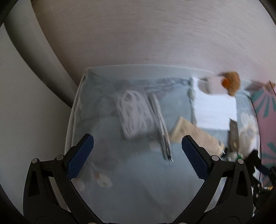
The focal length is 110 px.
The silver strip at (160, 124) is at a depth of 0.19 m.
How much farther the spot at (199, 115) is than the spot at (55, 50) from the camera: 0.07 m.
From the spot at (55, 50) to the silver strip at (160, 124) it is 0.23 m.
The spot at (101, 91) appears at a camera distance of 0.20 m.
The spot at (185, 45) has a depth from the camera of 0.11 m.
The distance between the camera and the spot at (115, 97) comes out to 0.21 m.
